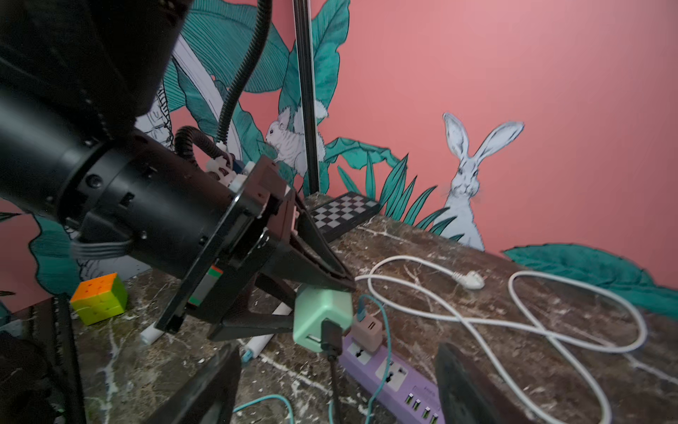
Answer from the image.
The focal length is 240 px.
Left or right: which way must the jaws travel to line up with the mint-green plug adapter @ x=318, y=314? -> left
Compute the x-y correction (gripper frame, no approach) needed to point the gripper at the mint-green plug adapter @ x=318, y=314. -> 0.5 inches left and 1.1 inches down
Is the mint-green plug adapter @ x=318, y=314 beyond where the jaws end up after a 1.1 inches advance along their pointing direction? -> yes
